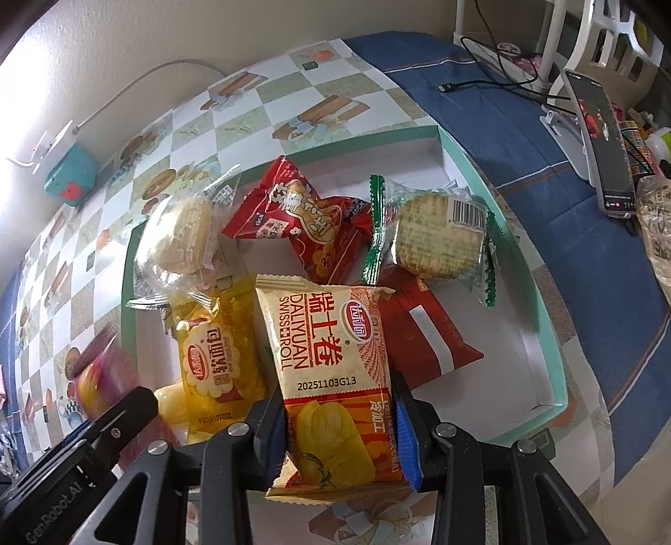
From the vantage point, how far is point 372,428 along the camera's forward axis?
0.086m

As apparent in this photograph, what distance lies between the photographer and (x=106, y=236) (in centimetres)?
25.5

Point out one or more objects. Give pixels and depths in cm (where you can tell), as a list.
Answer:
- stand (568, 143)
- yellow bread packet (216, 356): 13.2 cm
- Swiss roll packet (328, 347): 10.0 cm
- round waffle (437, 239): 13.5 cm
- plastic bag (667, 239)

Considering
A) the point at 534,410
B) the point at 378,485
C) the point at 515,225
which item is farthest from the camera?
the point at 515,225

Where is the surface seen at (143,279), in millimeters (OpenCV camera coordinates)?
(-123, 1, 147)

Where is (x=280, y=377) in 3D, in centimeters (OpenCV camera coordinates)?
(-2.0, 3.8, 9.5)

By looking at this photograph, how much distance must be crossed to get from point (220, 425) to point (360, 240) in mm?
142

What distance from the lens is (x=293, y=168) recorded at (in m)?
0.178

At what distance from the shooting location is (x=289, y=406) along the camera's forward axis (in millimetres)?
89

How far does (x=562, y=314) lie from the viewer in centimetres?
15.2

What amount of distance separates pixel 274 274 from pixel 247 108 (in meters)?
0.239

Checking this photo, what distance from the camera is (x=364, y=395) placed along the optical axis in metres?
0.090

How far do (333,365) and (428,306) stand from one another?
71 millimetres

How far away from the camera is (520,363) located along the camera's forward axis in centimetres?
14.4

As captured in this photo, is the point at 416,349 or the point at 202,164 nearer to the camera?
the point at 416,349

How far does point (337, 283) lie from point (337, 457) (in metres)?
0.110

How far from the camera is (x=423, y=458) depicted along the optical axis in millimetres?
62

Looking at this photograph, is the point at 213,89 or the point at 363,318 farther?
the point at 213,89
